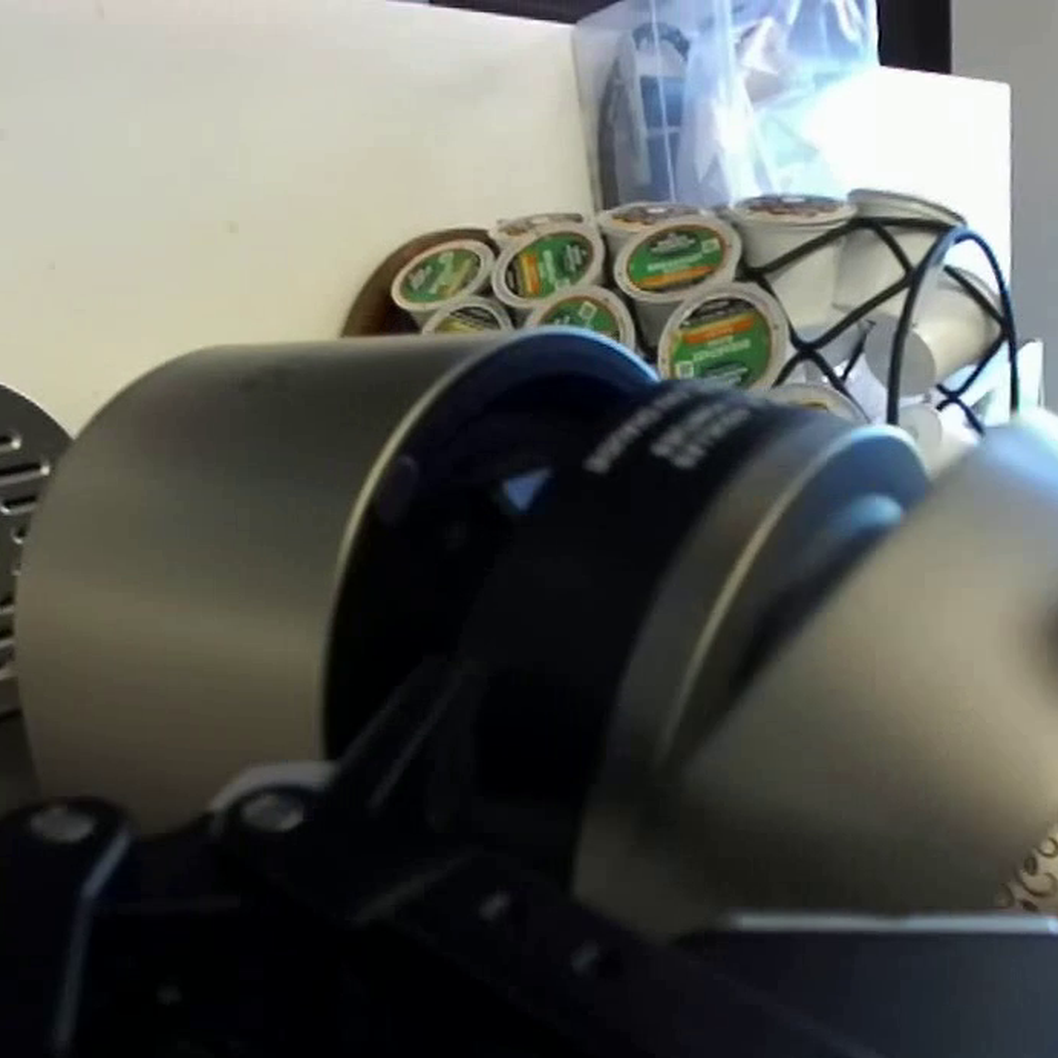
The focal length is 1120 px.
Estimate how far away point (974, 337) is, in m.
0.49
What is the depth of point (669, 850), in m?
0.14
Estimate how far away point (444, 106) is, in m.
0.55
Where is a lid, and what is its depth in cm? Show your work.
Position in the image: (726, 334)
Edges: (667, 326), (788, 342)
Size in pixels = sqrt((788 - 667)^2 + (342 - 326)^2) = 122 px
True size ≈ 4.4 cm
Distance = focal length * true size / size in pixels = 1120 * 4.4 / 122 = 40.4 cm
